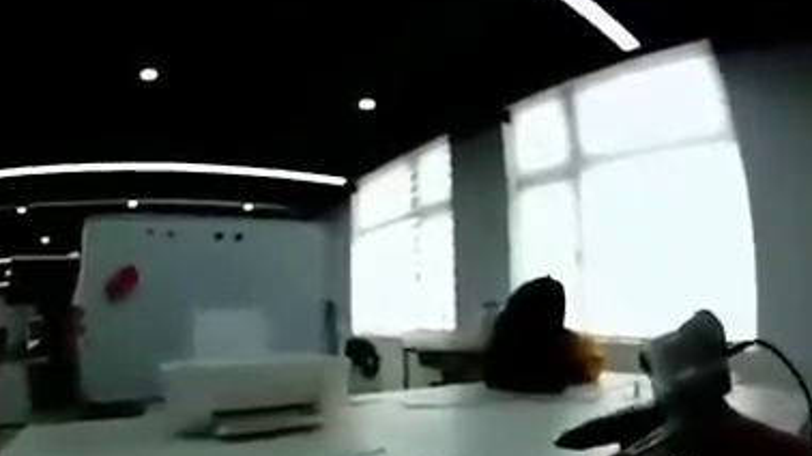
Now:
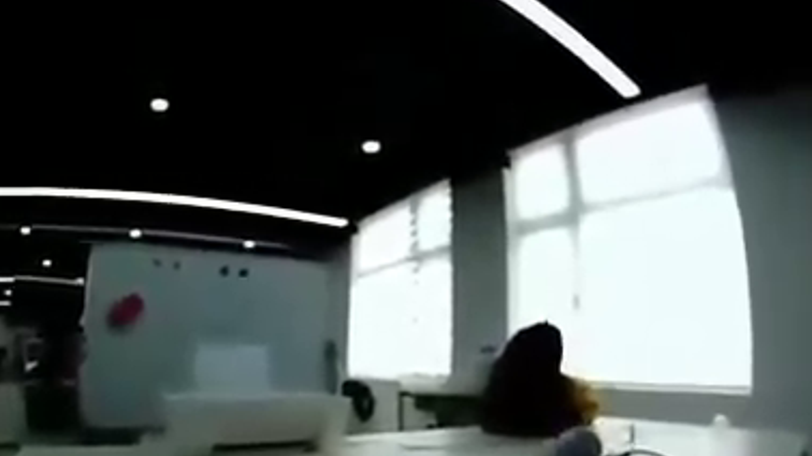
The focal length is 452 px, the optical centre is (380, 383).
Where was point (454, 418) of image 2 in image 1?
[459, 374]
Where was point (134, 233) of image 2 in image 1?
[131, 203]
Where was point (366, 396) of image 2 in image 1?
[370, 354]
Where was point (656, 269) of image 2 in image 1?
[660, 223]
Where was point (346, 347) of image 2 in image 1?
[349, 305]
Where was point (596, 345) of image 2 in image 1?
[599, 298]
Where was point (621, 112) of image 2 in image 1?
[622, 66]
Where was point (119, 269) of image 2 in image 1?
[113, 242]
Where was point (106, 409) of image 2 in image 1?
[106, 383]
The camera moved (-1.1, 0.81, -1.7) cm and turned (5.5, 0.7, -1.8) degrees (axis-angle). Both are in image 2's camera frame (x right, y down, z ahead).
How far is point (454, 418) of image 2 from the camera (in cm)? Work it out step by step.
In image 1: (459, 374)
Lens distortion: small
With the camera's turn undone = (459, 374) rotated by (-5.5, -0.7, 1.8) degrees = (453, 420)
Parallax in y = 420 − 418 = 2 px, too small to triangulate
Depth ≈ 335.4 cm
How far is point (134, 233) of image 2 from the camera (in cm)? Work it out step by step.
In image 1: (131, 203)
Lens distortion: too large to triangulate
Depth ≈ 465.8 cm
